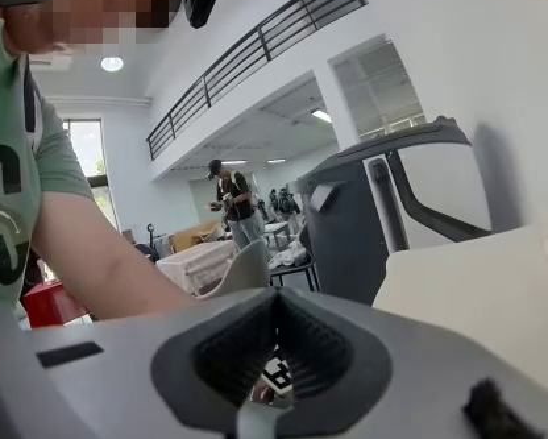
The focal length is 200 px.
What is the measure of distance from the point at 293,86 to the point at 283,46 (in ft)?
2.46

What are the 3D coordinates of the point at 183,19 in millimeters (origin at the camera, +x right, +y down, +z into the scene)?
(-2122, -4463, 2969)

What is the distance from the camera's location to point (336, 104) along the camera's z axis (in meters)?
2.09

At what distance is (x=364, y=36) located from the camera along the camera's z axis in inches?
63.12

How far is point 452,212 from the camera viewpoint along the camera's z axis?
0.47m

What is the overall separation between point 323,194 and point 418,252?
35.3 cm

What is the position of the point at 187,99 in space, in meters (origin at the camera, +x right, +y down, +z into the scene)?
(-1.944, -2.609, 3.722)

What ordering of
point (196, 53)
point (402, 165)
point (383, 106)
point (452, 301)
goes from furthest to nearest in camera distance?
point (383, 106) → point (196, 53) → point (402, 165) → point (452, 301)

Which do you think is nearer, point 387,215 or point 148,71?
point 387,215

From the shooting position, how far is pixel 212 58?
307.2 centimetres

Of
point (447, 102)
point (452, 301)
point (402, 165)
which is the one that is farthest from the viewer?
point (447, 102)

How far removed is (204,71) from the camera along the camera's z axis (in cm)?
325.1

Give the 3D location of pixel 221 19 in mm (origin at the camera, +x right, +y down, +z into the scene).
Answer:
(-1064, -3864, 2689)

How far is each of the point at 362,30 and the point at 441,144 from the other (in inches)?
91.44

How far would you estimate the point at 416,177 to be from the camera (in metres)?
0.50

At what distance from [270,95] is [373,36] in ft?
5.25

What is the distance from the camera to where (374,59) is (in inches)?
83.19

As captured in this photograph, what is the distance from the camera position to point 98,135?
3.83 m

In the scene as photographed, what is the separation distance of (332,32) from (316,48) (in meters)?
0.29

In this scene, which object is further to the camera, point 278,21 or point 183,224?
point 183,224

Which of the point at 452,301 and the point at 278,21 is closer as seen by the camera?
the point at 452,301

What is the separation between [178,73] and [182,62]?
26.5 cm

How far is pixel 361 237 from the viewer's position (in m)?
0.64
